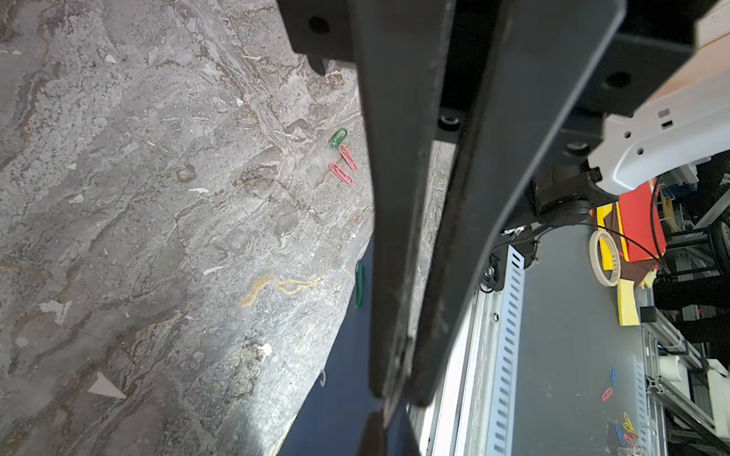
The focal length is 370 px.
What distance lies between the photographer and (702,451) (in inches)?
28.45

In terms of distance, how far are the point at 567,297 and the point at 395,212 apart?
1.834ft

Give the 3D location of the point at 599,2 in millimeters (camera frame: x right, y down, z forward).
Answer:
(41, -37, 61)

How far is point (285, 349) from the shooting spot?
0.283m

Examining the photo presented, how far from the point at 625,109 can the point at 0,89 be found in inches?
12.00

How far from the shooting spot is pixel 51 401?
0.680 feet

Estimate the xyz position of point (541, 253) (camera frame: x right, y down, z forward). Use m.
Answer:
(0.254, 0.035, 0.523)

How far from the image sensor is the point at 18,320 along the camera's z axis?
20.6cm

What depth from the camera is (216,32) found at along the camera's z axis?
12.05 inches

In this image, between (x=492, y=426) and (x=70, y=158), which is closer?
(x=70, y=158)

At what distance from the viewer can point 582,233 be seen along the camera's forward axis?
61.8cm

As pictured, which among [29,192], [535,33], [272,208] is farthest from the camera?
[272,208]

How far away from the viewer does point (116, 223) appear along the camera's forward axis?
240mm

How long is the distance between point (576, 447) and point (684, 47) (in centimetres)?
54.1

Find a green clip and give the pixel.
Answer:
[359, 284]

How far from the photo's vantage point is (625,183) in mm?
339

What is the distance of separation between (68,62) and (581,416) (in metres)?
0.632

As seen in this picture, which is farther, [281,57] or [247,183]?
[281,57]
